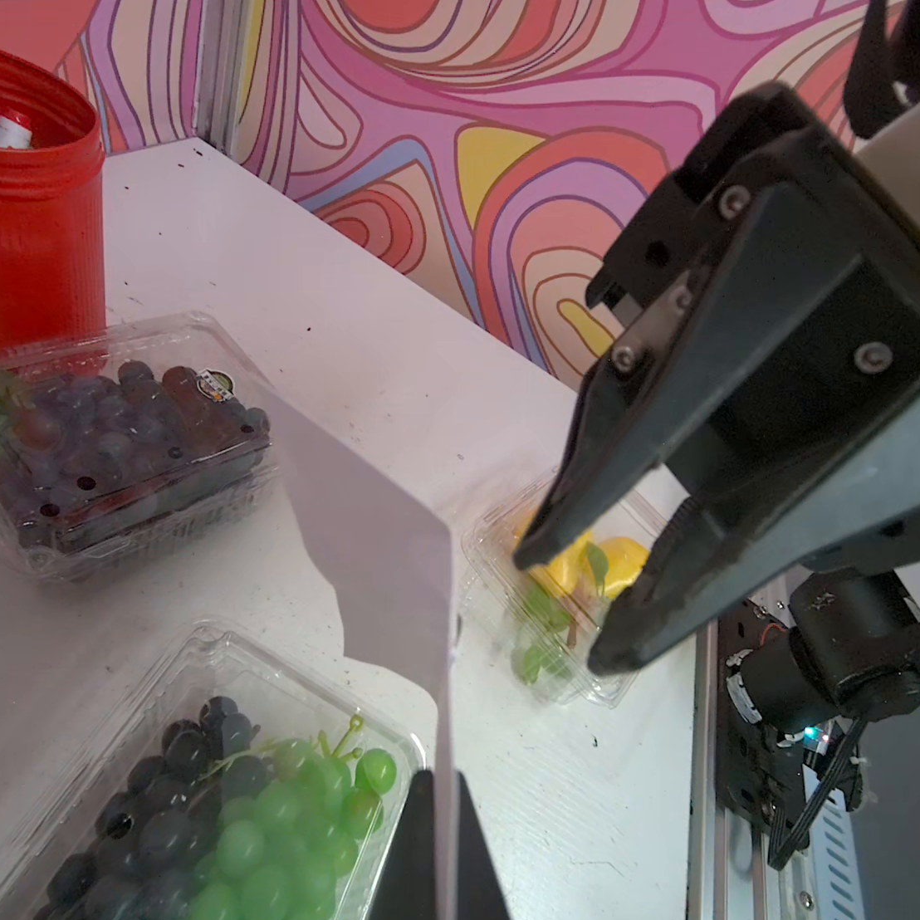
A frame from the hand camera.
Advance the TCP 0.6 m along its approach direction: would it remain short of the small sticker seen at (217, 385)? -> No.
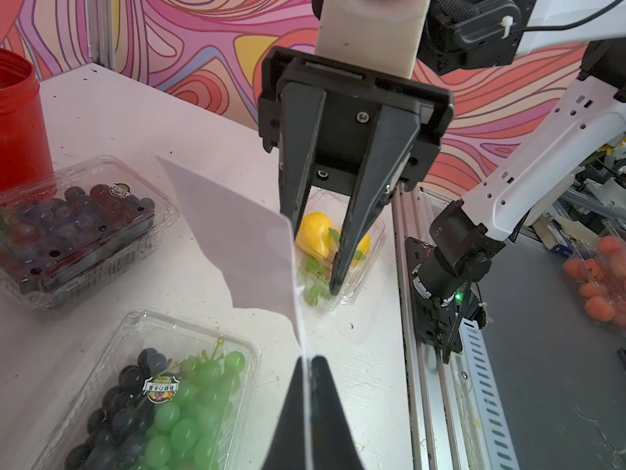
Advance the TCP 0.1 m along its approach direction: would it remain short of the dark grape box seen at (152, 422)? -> No.
